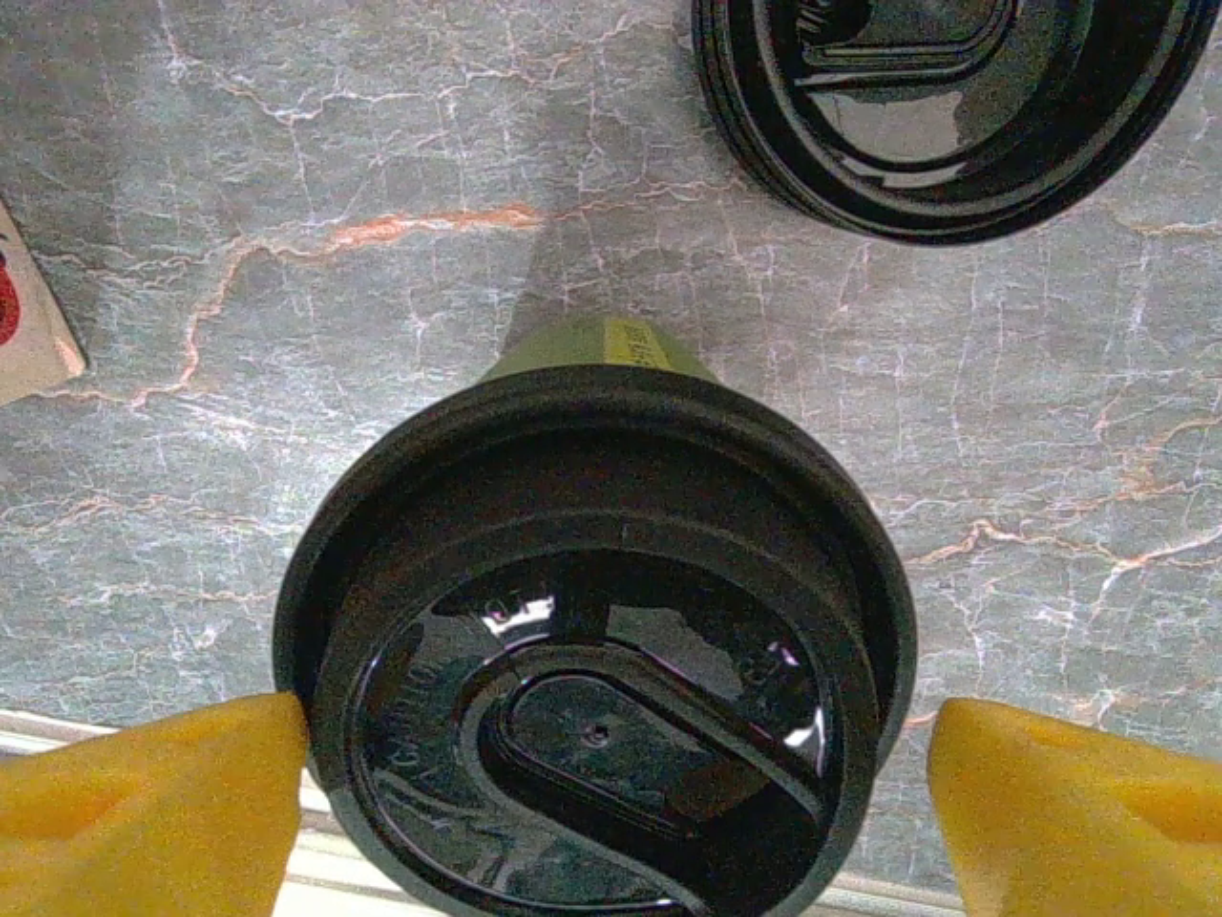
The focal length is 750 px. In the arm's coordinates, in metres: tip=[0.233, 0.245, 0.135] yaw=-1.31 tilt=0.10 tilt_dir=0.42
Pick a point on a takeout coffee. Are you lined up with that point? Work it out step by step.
Takeout coffee: pixel (594, 669)
Spot straight below the gripper: (621, 733)
Gap right in the picture ≈ -0.003 m
Gap up in the picture ≈ 0.011 m
Picture right, in the arm's axes = (cos(yaw), sin(yaw)) = (cos(-1.31), sin(-1.31)) = (0.258, -0.966)
Picture up, in the arm's axes = (-sin(yaw), cos(yaw)) = (0.966, 0.258)
Move = gap right · picture right + gap up · picture up = -0.003 · (0.258, -0.966) + 0.011 · (0.966, 0.258) = (0.010, 0.006) m
New position = tip + move = (0.233, 0.245) + (0.010, 0.006) = (0.243, 0.251) m
Distance to move = √(0.010² + 0.006²) = 0.012 m
Lined up (within 0.02 m)? 0.012 < 0.02, so yes
